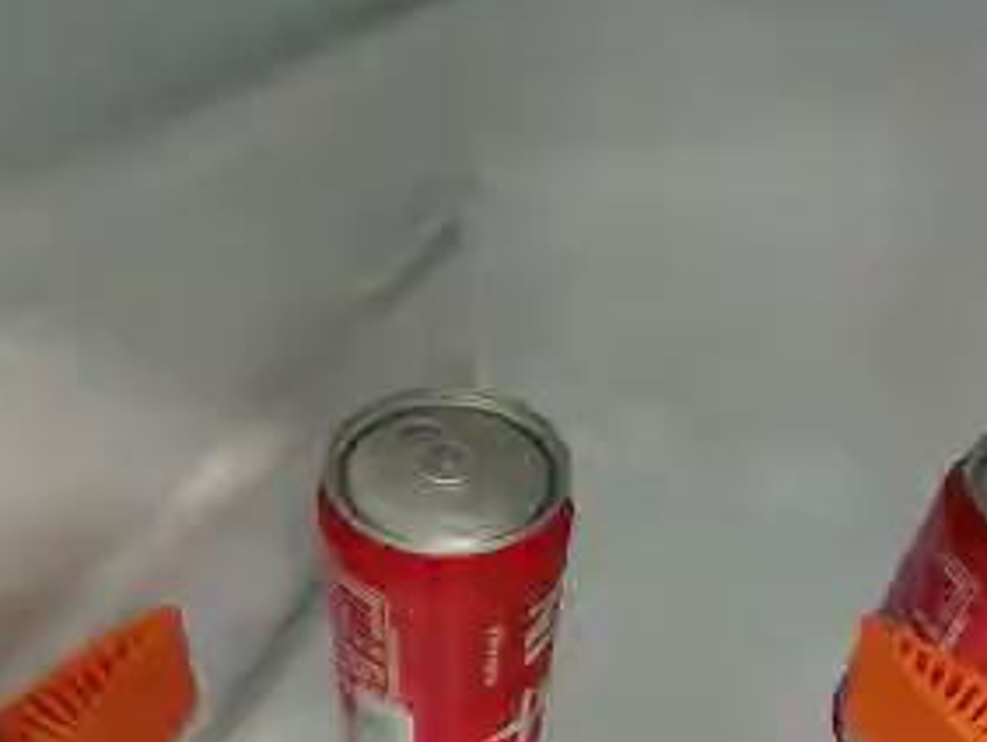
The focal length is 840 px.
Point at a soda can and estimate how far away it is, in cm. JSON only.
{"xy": [446, 628], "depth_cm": 17.7}
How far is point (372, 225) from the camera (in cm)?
24.8
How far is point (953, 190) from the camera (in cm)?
28.9
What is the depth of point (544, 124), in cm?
31.7
